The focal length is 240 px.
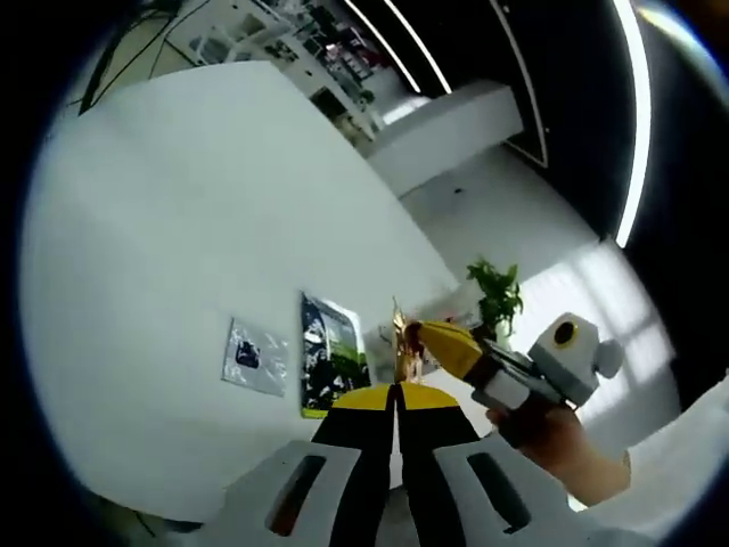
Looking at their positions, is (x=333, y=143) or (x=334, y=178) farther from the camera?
(x=333, y=143)

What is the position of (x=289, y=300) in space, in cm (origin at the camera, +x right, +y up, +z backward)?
(-11.4, -2.2, -26.3)

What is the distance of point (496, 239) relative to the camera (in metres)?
2.667

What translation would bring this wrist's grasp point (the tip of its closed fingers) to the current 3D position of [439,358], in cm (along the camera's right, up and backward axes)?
(3.9, -0.4, -3.8)

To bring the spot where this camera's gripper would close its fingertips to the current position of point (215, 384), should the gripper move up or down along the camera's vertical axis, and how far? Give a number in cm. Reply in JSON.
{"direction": "down", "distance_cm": 3.0}

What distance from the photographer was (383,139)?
2555mm

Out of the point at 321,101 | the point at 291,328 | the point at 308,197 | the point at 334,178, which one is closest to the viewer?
the point at 291,328

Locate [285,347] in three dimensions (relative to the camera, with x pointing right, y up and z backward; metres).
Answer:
(-0.105, -0.067, -0.224)

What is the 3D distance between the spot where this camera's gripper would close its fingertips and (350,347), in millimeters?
198

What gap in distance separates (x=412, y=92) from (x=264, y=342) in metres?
6.485

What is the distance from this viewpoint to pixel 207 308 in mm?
164

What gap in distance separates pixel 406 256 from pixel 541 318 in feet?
6.594

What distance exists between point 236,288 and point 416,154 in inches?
112.67

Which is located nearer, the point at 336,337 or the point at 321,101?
the point at 336,337

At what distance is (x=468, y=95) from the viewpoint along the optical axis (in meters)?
2.116

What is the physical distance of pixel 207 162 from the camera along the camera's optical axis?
0.703 ft

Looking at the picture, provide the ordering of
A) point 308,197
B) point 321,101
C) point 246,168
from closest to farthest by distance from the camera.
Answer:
point 246,168, point 308,197, point 321,101

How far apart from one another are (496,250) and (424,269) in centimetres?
199.6

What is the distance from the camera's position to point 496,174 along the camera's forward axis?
3.005m

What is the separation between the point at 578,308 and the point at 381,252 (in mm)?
2368

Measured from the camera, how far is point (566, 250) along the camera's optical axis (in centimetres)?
216.8

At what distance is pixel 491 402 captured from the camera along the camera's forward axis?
0.167 m

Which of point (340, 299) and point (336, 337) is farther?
point (340, 299)

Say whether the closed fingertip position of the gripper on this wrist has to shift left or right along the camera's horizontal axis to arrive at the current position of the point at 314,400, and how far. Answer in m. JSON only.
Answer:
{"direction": "left", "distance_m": 0.072}

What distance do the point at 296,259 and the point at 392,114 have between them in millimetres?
6059

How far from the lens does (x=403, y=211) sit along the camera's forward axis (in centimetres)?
126.9

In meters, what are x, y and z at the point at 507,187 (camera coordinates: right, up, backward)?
(1.635, 1.278, -2.844)
